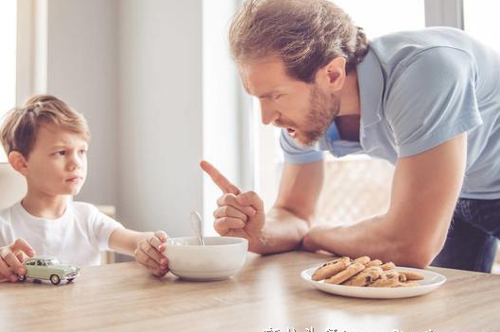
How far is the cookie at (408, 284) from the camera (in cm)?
77.8
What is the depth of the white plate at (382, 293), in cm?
74.5
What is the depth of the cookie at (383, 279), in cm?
77.1
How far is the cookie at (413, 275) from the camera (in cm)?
83.7
